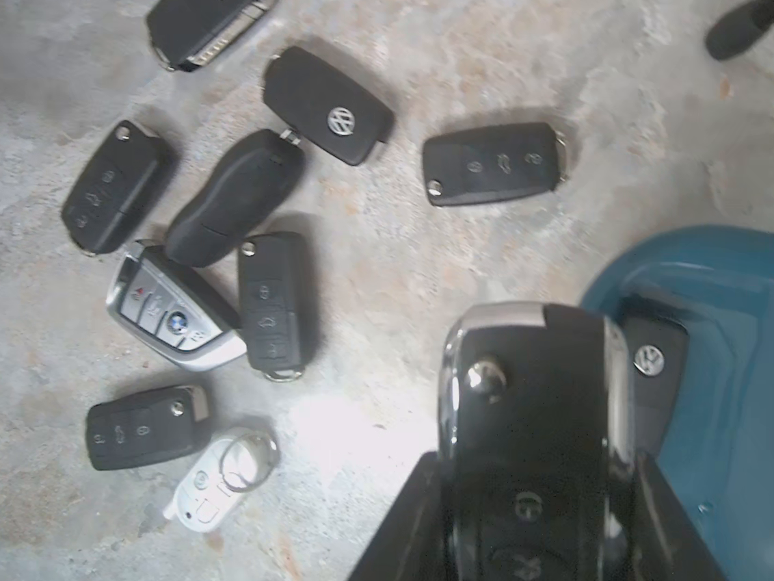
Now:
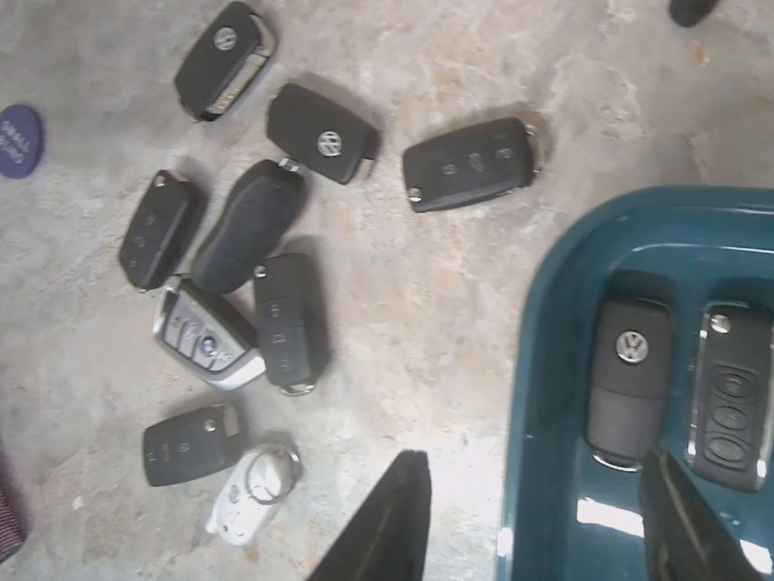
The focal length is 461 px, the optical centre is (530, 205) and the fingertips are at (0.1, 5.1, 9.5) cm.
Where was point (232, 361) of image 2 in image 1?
[206, 341]
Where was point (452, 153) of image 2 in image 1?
[480, 151]
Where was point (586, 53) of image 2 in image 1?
[619, 67]
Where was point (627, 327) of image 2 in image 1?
[646, 341]
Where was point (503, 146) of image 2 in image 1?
[533, 151]
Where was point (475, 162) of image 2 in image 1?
[503, 163]
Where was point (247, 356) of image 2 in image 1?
[225, 336]
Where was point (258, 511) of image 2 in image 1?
[229, 498]
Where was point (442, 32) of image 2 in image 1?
[471, 19]
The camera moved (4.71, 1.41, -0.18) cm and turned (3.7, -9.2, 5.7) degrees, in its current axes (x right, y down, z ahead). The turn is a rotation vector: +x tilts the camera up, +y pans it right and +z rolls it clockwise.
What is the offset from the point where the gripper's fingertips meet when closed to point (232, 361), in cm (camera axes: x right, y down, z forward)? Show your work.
In image 1: (206, 341)
Lens distortion: small
Without the rotation = (206, 341) rotated by (-3.7, 9.2, -5.7) degrees = (315, 386)
Disparity in x = 315 - 232 = 83 px
Pixels from centre = 315 - 530 = -215 px
Depth = (focal length × move right - pixels from centre × move ahead) / disparity = (461 × 4.71 - (-215) × (-0.18)) / 83 = (2171.31 - 38.7) / 83 = 2132.61 / 83 = 25.7 cm
Right of the camera ≈ -16.6 cm
Down from the camera ≈ 8.1 cm
From the fingertips = (right, down, depth) - fingertips = (-16.6, 8.1, 25.7) - (0.1, 5.1, 9.5) = (-16.7, 3.0, 16.2) cm
Is that point where the fingertips would close? no
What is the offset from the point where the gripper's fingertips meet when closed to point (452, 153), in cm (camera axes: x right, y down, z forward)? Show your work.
In image 1: (480, 151)
Lens distortion: small
Without the rotation = (480, 151) rotated by (-3.7, 9.2, -5.7) degrees = (551, 183)
Disparity in x = 551 - 452 = 99 px
Pixels from centre = 551 - 530 = 21 px
Depth = (focal length × move right - pixels from centre × move ahead) / disparity = (461 × 4.71 - 21 × (-0.18)) / 99 = (2171.31 - (-3.78)) / 99 = 2175.09 / 99 = 22.0 cm
Right of the camera ≈ -3.7 cm
Down from the camera ≈ -2.3 cm
From the fingertips = (right, down, depth) - fingertips = (-3.7, -2.3, 22.0) - (0.1, 5.1, 9.5) = (-3.8, -7.4, 12.5) cm
Is that point where the fingertips would close? no
